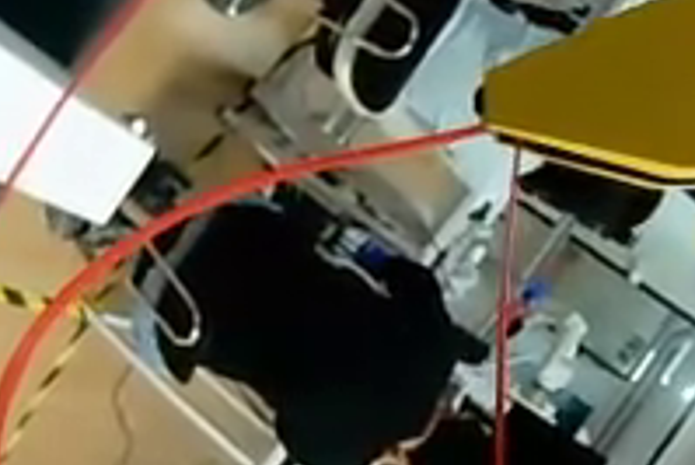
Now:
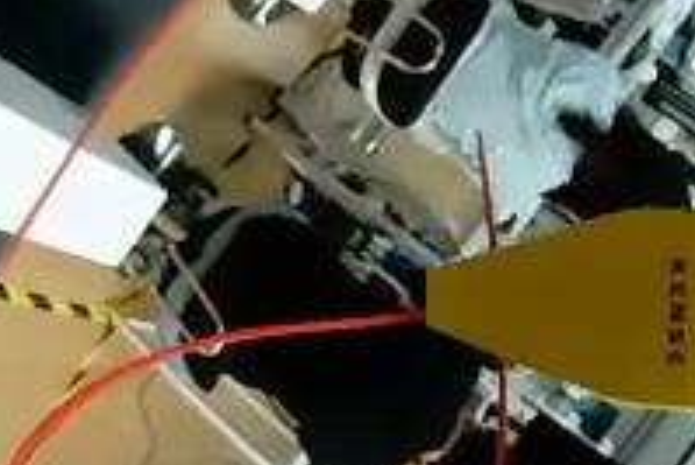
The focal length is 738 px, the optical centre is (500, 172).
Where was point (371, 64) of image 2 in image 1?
[346, 50]
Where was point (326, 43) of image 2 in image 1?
[299, 33]
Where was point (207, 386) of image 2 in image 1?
[183, 379]
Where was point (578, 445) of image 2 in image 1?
[557, 437]
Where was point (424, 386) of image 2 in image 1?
[402, 372]
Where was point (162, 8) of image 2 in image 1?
out of view
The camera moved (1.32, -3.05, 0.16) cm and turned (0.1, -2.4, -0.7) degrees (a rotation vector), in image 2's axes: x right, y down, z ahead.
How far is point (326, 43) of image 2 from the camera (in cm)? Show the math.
Match in image 1: (299, 33)
Lens distortion: too large to triangulate
Depth by eye ≈ 220.8 cm
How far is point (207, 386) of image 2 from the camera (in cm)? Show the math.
Match in image 1: (183, 379)
Lens distortion: too large to triangulate
Depth by eye ≈ 141.0 cm
